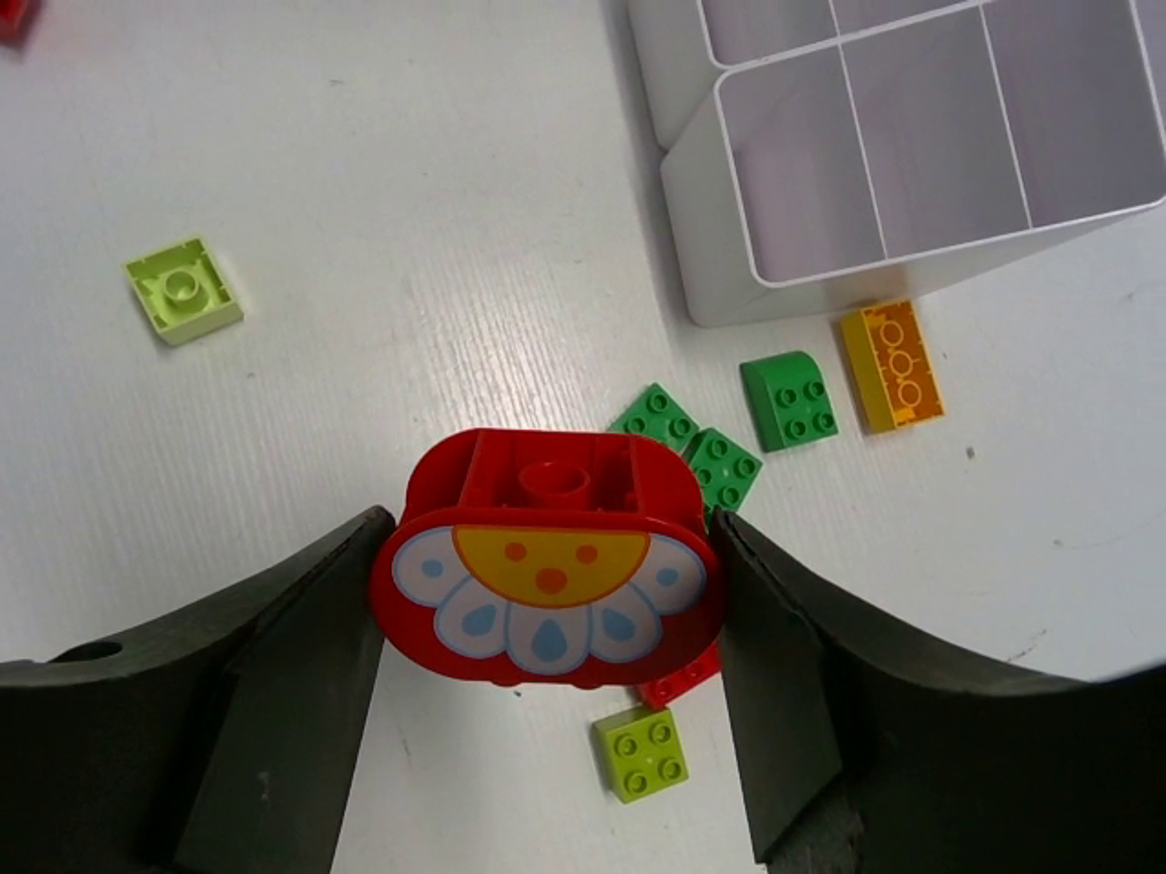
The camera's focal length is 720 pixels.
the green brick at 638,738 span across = 0.033 metres.
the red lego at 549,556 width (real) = 0.057 metres.
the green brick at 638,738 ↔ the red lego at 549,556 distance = 0.217 metres.
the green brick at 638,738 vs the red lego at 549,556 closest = The red lego.
